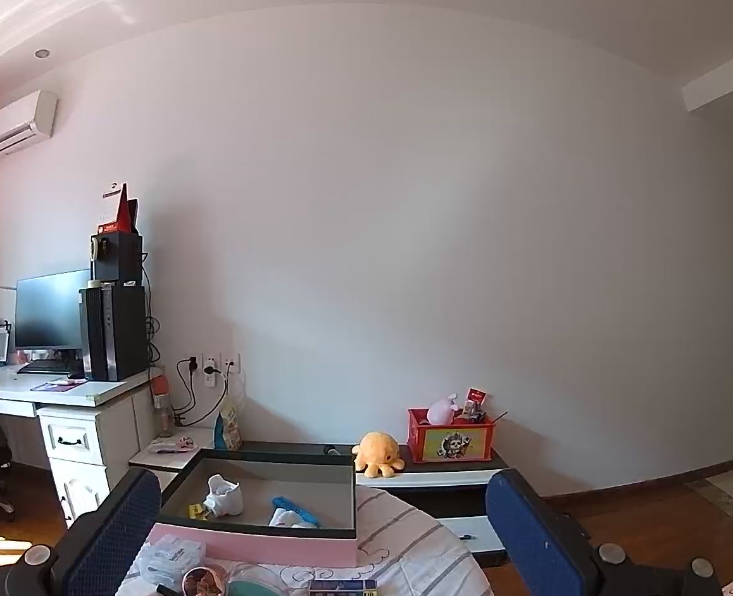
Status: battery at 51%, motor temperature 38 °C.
**Question:** how much behind the teal disc @ (259, 593) is the spot at pixel (298, 107)
Give it in meters. Reply in plain English.
**Answer:** Estimated 1.32 metres.

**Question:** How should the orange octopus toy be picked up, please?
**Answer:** Gently, by its round head

**Question:** So how far away from us is the low cabinet @ (430, 476) in this picture? Give it in meters. Reply in plain English.
**Answer:** 1.28 metres, roughly.

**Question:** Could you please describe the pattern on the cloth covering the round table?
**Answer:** Stripes on a pale background

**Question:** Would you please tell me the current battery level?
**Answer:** 51%

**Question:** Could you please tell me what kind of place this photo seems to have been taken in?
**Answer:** A room in a home

